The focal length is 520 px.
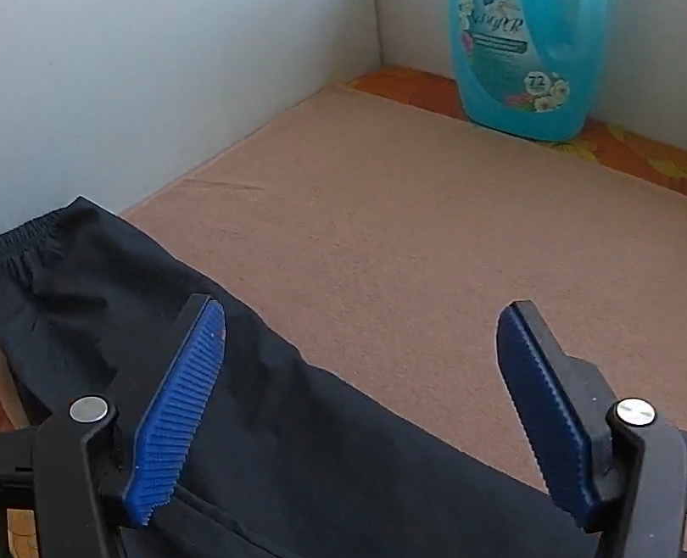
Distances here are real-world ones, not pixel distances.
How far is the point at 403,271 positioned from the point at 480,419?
13.7 centimetres

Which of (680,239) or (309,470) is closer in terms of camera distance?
(309,470)

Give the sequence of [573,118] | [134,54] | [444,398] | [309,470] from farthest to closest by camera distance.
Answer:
[573,118] > [134,54] > [444,398] > [309,470]

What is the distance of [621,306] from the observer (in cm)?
33.9

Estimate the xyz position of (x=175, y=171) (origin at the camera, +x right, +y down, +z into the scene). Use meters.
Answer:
(-0.170, -0.104, 0.500)

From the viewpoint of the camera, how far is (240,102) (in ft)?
1.698

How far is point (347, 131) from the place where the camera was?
1.800ft

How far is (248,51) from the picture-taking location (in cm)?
49.2

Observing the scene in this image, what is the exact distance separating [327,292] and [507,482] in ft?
0.639

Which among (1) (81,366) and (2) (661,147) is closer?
(1) (81,366)

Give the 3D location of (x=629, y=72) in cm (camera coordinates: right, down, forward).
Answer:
(28.5, -19.2, 43.0)

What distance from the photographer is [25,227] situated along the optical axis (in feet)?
1.317

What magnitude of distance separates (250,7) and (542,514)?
1.622 ft

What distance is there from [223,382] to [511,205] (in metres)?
0.276

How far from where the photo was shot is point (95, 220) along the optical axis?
42.5 centimetres

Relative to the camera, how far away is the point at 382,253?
41.4cm

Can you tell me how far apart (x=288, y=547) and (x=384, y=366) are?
0.442 feet

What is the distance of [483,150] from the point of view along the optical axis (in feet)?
1.617

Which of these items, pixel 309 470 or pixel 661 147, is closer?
pixel 309 470

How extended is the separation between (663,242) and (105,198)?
1.624 feet

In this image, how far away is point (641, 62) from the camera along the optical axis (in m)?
0.414

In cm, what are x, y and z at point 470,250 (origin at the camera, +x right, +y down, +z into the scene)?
(9.9, -2.1, 40.1)

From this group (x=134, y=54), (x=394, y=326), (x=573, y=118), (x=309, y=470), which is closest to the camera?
(x=309, y=470)
